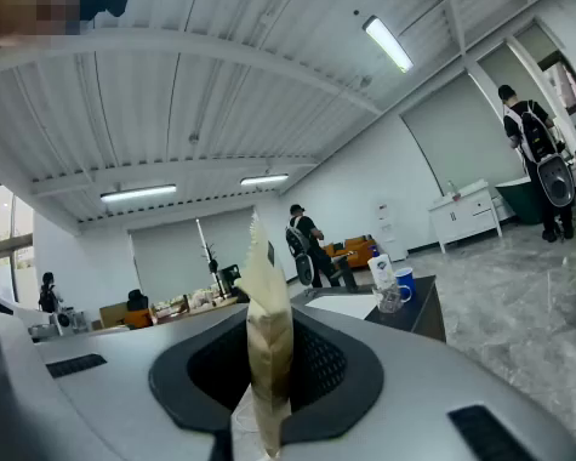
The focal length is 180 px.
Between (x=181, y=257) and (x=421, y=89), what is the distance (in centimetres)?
623.4

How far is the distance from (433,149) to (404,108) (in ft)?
3.179

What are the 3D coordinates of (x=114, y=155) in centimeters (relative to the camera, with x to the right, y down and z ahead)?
(-228.3, -94.4, 168.9)

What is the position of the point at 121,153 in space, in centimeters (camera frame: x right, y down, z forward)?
(-219.3, -98.3, 173.4)

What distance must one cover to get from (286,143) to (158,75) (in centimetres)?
250.3

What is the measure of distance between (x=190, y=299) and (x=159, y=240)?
1.583m

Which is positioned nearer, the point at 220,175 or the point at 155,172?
the point at 155,172

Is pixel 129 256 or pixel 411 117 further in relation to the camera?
pixel 129 256

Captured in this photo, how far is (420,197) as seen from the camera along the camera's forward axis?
9.998 feet

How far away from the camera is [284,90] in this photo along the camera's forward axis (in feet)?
6.392

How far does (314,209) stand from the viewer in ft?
16.550

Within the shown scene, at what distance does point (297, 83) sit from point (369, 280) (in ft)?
10.460

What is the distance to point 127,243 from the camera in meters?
3.314

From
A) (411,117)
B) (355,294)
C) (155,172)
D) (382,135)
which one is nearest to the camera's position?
(355,294)

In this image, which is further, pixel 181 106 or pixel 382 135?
pixel 382 135

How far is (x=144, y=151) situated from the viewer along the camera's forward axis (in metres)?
1.936

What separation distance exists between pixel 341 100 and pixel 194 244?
442.7 centimetres

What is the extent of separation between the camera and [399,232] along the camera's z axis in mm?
3489

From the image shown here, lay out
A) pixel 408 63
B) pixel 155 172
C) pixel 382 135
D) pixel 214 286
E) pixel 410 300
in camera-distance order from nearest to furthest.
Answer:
pixel 410 300
pixel 408 63
pixel 155 172
pixel 382 135
pixel 214 286

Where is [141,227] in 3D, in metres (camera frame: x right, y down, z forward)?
(-3.434, -0.005, 3.549)

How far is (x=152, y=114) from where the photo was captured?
1.470 meters

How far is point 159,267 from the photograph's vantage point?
3686mm

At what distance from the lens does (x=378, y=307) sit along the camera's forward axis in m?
0.602
